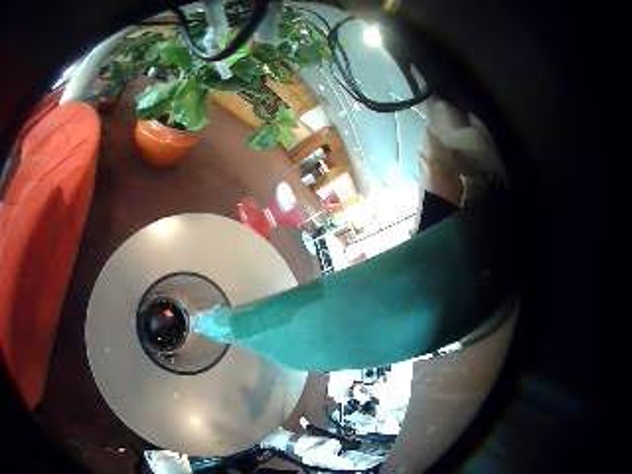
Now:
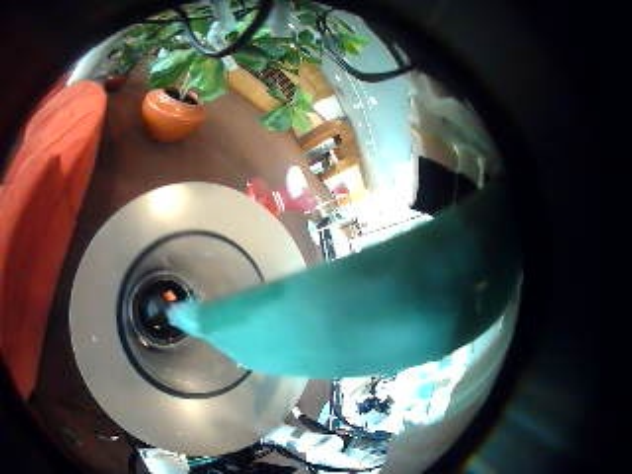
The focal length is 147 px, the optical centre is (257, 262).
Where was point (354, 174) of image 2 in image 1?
[345, 181]
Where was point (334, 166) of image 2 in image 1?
[325, 176]
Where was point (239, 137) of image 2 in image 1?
[230, 157]
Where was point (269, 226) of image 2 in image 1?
[256, 245]
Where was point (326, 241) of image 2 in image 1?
[322, 250]
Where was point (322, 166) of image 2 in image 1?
[314, 177]
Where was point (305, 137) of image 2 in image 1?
[293, 150]
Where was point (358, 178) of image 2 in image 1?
[349, 185]
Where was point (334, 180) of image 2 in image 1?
[326, 189]
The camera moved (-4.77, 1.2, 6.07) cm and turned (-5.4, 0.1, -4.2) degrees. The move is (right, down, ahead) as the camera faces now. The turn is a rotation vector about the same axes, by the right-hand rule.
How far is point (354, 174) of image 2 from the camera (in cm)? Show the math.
In image 1: (345, 181)
Lens distortion: too large to triangulate
Depth ~ 432.8 cm
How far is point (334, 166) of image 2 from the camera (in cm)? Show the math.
In image 1: (325, 176)
Lens distortion: too large to triangulate
Depth ~ 478.8 cm
